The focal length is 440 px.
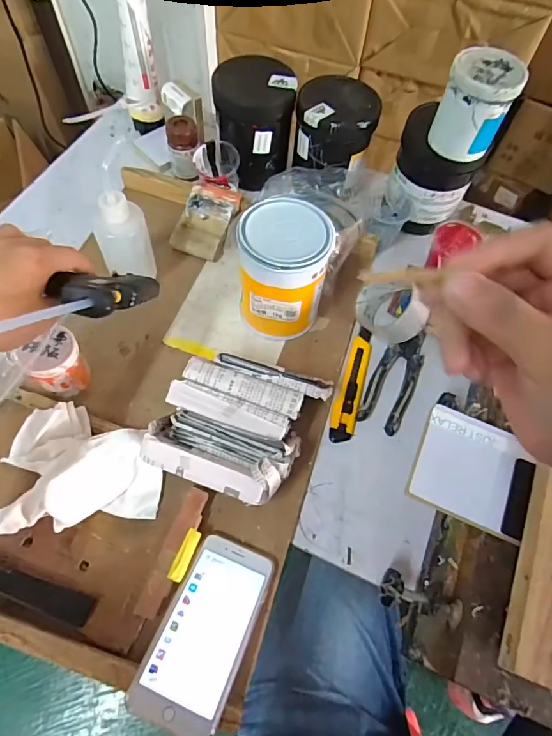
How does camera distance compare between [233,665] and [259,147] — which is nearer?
[233,665]

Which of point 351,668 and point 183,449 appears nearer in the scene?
point 183,449

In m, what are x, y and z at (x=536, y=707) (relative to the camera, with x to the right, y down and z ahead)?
(0.224, 0.292, 0.376)

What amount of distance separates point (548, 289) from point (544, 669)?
0.31 metres

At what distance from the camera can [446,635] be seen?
420 mm

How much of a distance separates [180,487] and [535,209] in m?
1.53

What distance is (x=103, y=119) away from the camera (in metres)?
0.75

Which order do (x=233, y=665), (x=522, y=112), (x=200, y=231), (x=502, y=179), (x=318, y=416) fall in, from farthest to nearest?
(x=502, y=179) → (x=522, y=112) → (x=200, y=231) → (x=318, y=416) → (x=233, y=665)

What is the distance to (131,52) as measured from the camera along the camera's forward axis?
0.64 m

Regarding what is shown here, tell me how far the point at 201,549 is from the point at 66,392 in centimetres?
24.3

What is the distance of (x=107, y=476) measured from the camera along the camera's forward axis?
0.46m

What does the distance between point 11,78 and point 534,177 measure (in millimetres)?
1770

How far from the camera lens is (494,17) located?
0.92 meters

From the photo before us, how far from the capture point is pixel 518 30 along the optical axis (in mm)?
906

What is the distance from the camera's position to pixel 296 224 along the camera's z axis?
46.1 centimetres

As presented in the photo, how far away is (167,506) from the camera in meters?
0.47

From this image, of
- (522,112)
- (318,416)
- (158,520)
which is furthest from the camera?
(522,112)

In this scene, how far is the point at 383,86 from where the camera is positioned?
3.756 ft

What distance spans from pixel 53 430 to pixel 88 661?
221 millimetres

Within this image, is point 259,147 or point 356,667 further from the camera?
point 259,147

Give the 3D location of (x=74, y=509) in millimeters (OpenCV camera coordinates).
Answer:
(-202, 142, 438)

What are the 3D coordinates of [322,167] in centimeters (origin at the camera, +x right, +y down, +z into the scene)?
(6.8, -29.2, 63.9)

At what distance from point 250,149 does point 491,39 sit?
704mm
